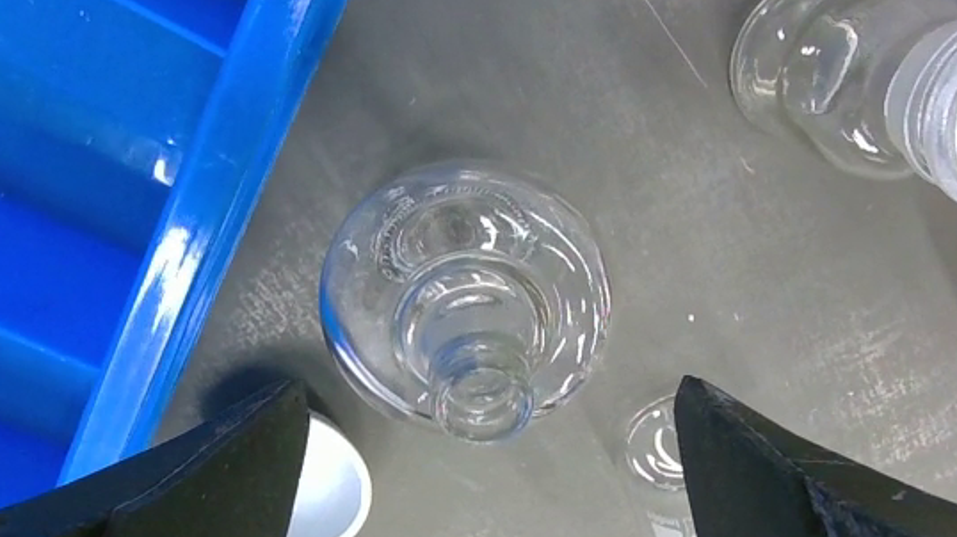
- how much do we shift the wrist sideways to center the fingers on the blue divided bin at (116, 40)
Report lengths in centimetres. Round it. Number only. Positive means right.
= -10
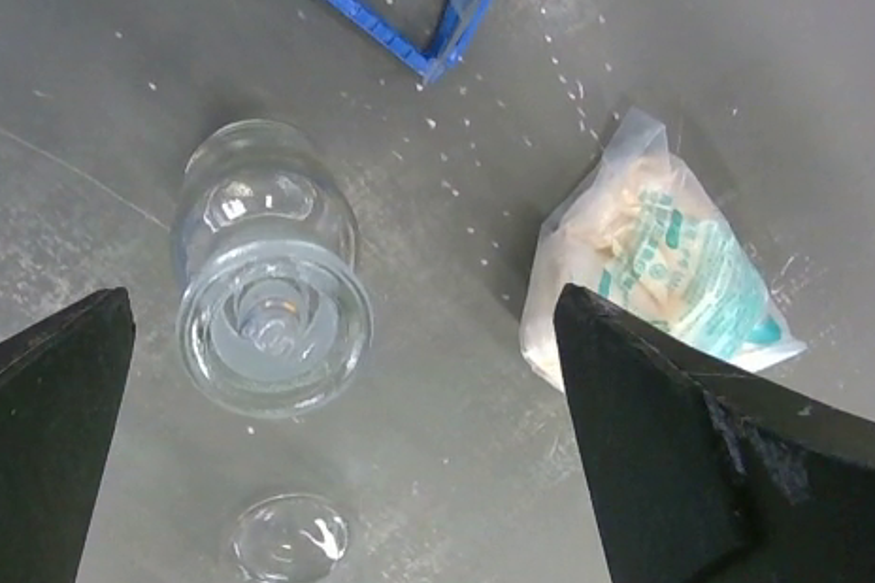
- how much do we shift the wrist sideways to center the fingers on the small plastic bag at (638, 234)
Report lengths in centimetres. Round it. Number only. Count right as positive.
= 9
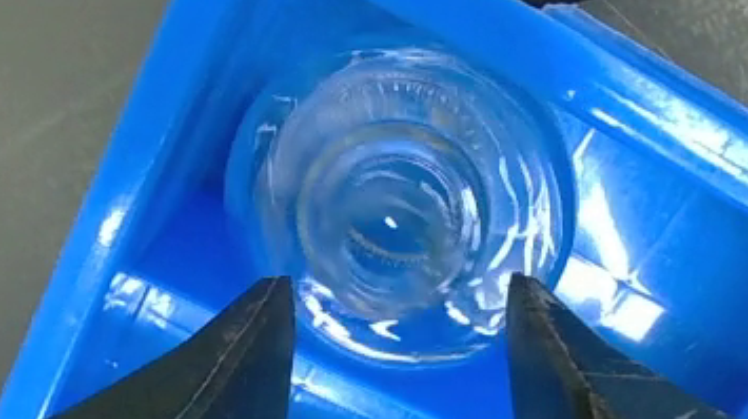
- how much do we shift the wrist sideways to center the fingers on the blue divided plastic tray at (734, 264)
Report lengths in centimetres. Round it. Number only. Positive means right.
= 10
